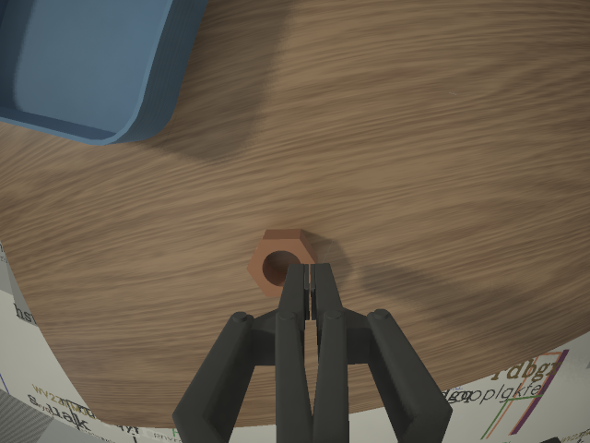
[INFO] end effector lateral offset to the nut: 1.9 cm to the left
[INFO] the nut forward distance from tips along the gripper's pointing direction: 1.4 cm
[INFO] sideways move to pixel (336,32): 1.4 cm to the right
[INFO] Up or down in image to aim the fingers at the nut: Up
[INFO] end effector aim correction toward pixel (173,203): 7.6 cm to the left / 3.0 cm up
[INFO] gripper-frame in-plane end effector move to pixel (466,305): 10.2 cm to the right / 3.7 cm down
[INFO] gripper approach offset of pixel (173,203): 3.1 cm
